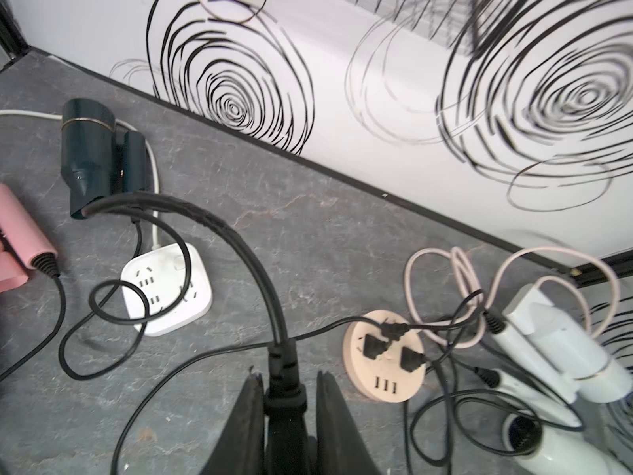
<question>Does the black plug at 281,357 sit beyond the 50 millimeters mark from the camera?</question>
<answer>Yes.</answer>
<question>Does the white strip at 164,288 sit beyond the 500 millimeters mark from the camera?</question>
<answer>No.</answer>
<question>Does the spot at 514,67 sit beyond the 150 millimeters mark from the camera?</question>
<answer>Yes.</answer>
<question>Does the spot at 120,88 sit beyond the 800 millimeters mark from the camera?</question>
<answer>No.</answer>
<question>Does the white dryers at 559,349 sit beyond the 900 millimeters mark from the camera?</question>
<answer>No.</answer>
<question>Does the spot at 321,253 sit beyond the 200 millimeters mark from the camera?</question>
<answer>Yes.</answer>
